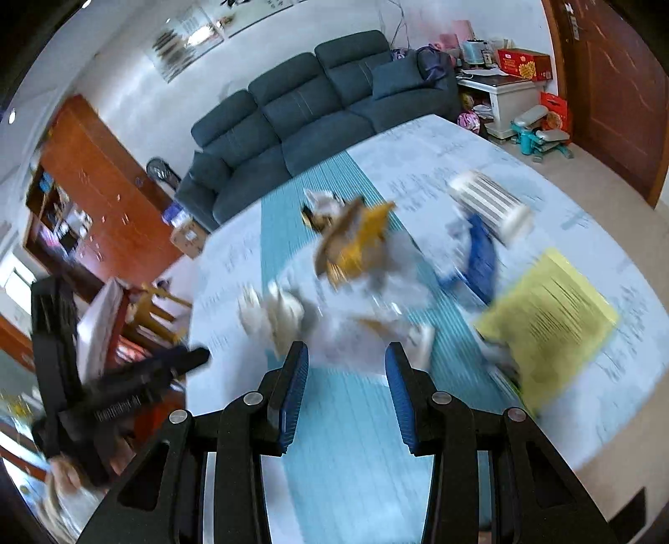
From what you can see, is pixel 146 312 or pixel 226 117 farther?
pixel 226 117

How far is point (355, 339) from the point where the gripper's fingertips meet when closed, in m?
0.133

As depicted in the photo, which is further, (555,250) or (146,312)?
(146,312)

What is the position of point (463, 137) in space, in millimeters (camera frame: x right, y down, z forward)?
(247, -303, 413)

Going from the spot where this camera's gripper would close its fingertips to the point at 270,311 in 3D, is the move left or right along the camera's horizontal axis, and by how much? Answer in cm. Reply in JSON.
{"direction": "left", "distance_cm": 8.1}

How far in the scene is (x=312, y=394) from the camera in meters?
0.262

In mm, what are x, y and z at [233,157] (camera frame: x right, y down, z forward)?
(-921, -1082, 1810)

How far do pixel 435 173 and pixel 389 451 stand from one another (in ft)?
1.336

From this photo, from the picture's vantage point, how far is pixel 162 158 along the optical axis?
1896mm

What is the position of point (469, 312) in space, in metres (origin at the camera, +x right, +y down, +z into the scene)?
(0.133, 0.028, 0.242)

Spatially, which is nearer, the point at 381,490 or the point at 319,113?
the point at 381,490

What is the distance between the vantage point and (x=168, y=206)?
219.5cm

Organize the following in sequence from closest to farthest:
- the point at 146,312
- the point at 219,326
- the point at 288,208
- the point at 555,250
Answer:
the point at 555,250 < the point at 219,326 < the point at 288,208 < the point at 146,312

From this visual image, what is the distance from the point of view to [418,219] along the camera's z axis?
0.339 meters

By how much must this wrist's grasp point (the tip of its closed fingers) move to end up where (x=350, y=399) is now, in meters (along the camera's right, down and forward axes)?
(0.006, 0.080, 0.115)

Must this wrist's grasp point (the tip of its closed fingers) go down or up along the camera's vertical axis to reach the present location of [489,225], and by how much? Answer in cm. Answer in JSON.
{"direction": "up", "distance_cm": 10.5}

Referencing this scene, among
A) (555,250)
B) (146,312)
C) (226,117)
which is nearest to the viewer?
(555,250)

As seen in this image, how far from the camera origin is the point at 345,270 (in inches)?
8.91

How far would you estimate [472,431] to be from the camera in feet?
0.199

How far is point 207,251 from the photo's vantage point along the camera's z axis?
0.560 metres

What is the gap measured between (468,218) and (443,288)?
8.9 centimetres

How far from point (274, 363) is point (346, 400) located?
11.1 cm

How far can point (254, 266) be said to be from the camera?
0.433 m

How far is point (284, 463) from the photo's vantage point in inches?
8.90

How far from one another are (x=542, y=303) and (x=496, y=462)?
19.1cm

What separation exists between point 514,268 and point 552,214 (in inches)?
4.75
